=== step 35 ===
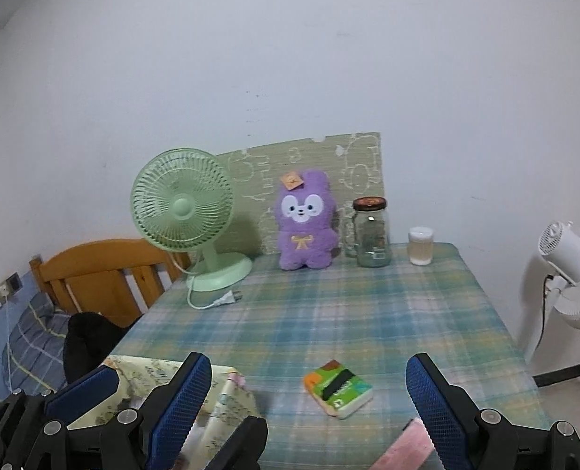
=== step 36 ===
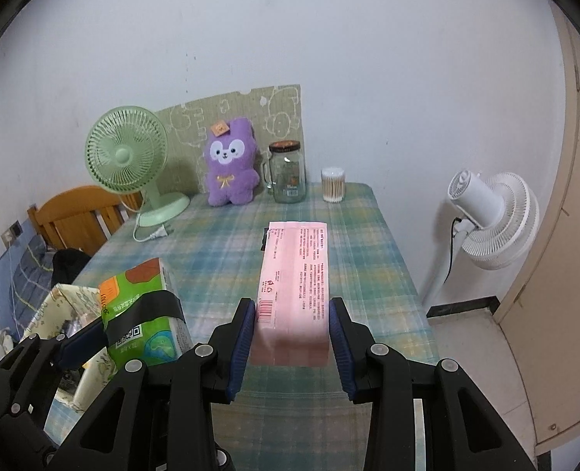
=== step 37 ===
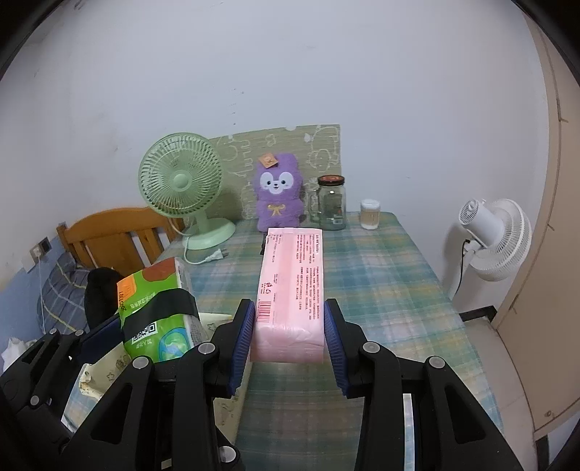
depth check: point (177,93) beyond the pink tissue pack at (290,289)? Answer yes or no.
Yes
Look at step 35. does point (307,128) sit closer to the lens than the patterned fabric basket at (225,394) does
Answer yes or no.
No
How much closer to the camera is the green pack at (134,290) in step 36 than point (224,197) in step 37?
57.8 centimetres
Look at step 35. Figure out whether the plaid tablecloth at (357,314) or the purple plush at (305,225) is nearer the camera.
The plaid tablecloth
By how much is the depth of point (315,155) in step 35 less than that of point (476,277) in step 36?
18.8 centimetres
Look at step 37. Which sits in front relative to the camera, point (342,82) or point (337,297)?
Point (337,297)
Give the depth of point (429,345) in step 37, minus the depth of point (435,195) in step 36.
-37.6 centimetres
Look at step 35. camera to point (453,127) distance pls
56.4 centimetres
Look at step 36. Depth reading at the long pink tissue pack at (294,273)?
13.0 centimetres
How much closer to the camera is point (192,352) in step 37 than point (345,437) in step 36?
9.0 centimetres
